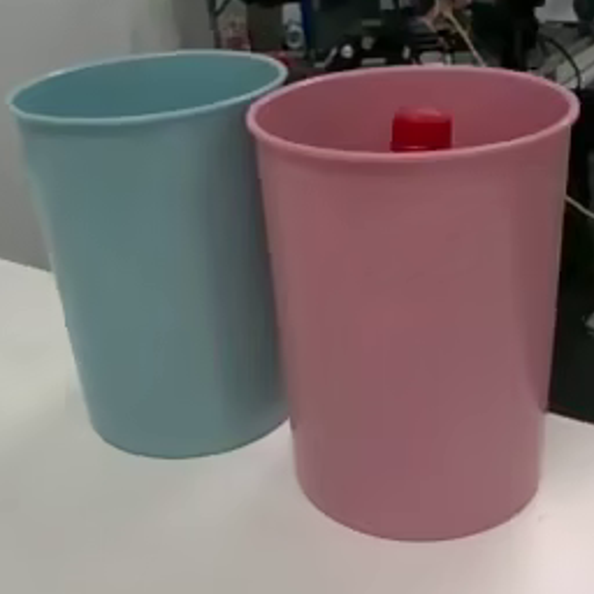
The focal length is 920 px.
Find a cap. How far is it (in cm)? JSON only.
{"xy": [421, 131], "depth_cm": 45.8}
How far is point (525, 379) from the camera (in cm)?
46.4
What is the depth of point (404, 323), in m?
0.428
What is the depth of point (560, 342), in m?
2.301
